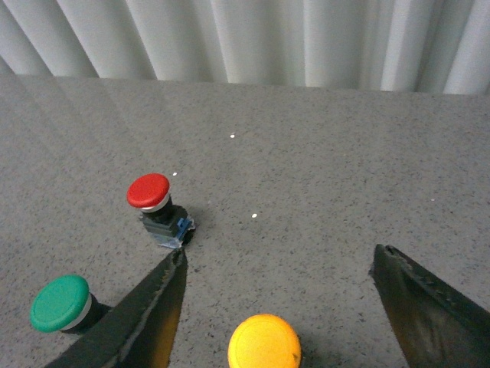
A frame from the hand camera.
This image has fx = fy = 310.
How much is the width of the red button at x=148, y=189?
37 mm
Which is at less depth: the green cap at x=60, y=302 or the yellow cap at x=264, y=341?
the yellow cap
